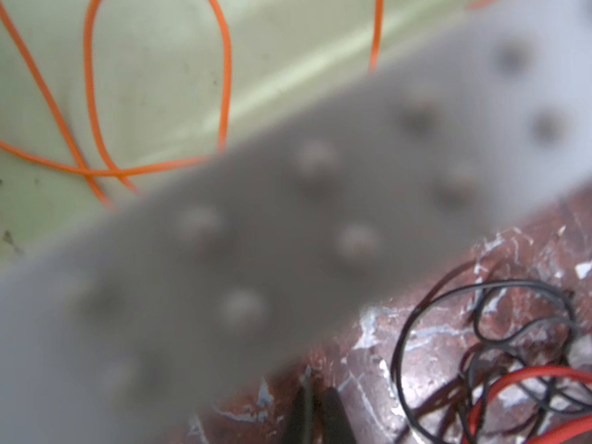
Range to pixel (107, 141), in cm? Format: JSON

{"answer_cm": 9.8}

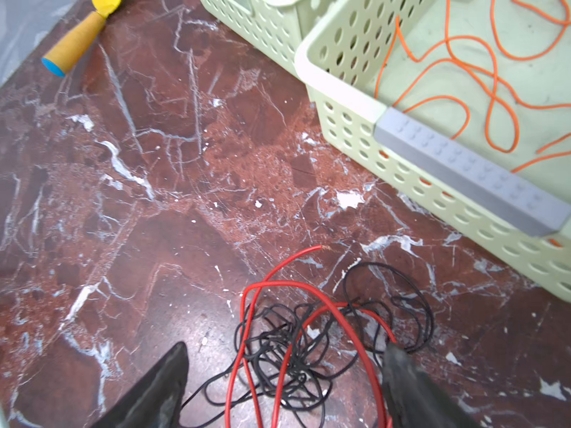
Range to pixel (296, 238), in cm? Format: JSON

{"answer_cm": 19.9}

